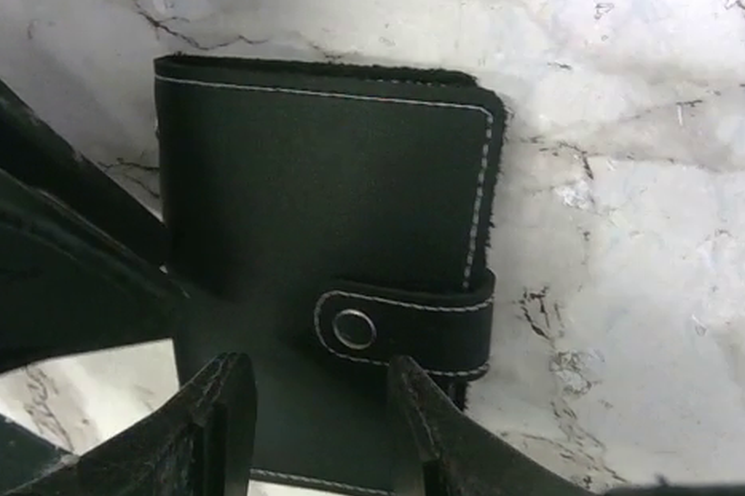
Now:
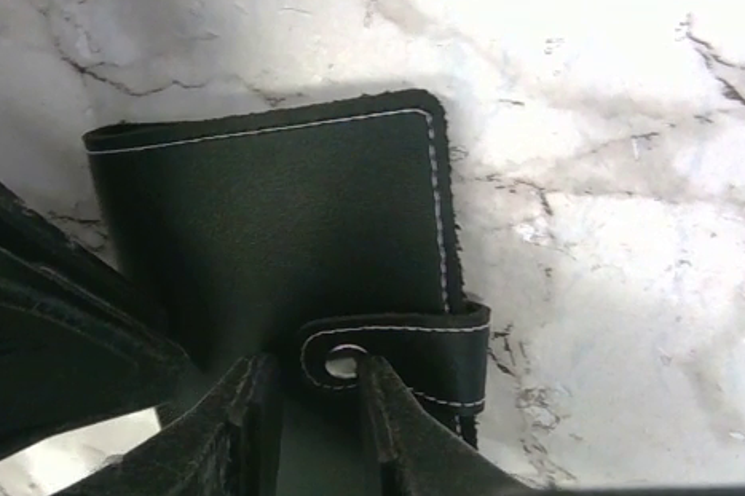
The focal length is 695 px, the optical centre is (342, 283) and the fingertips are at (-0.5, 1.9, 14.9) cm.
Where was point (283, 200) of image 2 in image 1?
[338, 163]
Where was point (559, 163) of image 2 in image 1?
[603, 127]
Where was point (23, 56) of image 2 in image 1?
[103, 10]
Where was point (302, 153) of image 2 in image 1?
[365, 124]
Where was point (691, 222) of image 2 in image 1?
[732, 191]
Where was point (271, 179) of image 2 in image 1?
[331, 141]
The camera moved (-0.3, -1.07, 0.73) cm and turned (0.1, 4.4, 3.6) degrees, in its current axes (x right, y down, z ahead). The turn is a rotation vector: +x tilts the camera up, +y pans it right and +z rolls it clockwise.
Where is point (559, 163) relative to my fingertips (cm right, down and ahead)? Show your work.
Same point in image 1: (603, 127)
Lens distortion: small
With the camera's turn undone = (603, 127) rotated by (-0.1, -4.4, -3.6) degrees = (534, 118)
Disparity in y = 118 − 163 = -45 px
Pixels from centre = 118 − 283 = -165 px
Depth = (focal length × move down − pixels from centre × move ahead) ÷ disparity = (695 × (-1.07) − (-165) × 0.73) ÷ (-45) = (-743.65 − (-120.45)) ÷ (-45) = -623.2 ÷ (-45) = 13.8 cm
Right of the camera = (x − centre x) × depth ÷ focal length = (559 − 342) × 13.8 ÷ 695 = 4.3 cm
Down from the camera = (y − centre y) × depth ÷ focal length = (163 − 283) × 13.8 ÷ 695 = -2.4 cm
From the fingertips = (right, down, depth) − fingertips = (4.3, -2.4, 13.8) − (-0.5, 1.9, 14.9) = (4.8, -4.3, -1.1) cm
If I closed now, would that point be between the fingertips? no
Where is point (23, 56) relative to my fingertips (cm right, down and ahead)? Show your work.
Same point in image 1: (103, 10)
Lens distortion: small
With the camera's turn undone = (103, 10) rotated by (-0.1, -4.4, -3.6) degrees = (24, 21)
Disparity in y = 21 − 56 = -35 px
Pixels from centre = 21 − 283 = -262 px
Depth = (focal length × move down − pixels from centre × move ahead) ÷ disparity = (695 × (-1.07) − (-262) × 0.73) ÷ (-35) = (-743.65 − (-191.26)) ÷ (-35) = -552.39 ÷ (-35) = 15.8 cm
Right of the camera = (x − centre x) × depth ÷ focal length = (23 − 342) × 15.8 ÷ 695 = -7.3 cm
Down from the camera = (y − centre y) × depth ÷ focal length = (56 − 283) × 15.8 ÷ 695 = -5.2 cm
From the fingertips = (right, down, depth) − fingertips = (-7.3, -5.2, 15.8) − (-0.5, 1.9, 14.9) = (-6.8, -7.1, 0.9) cm
If I closed now, would that point be between the fingertips? no
